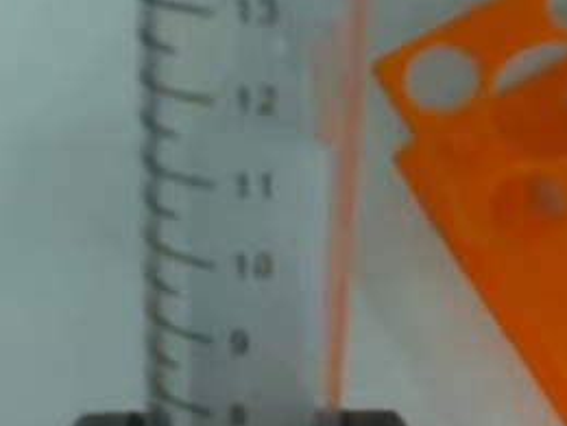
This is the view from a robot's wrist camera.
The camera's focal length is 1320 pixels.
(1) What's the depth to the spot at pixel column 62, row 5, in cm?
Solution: 37.1 cm
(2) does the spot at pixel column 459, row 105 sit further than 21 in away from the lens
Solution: No
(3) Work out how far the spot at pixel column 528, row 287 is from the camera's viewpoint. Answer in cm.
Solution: 28.2 cm
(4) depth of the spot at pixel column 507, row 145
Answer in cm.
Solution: 28.8 cm
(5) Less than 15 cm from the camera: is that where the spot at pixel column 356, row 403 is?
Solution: No
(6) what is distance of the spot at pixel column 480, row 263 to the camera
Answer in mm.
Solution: 312 mm
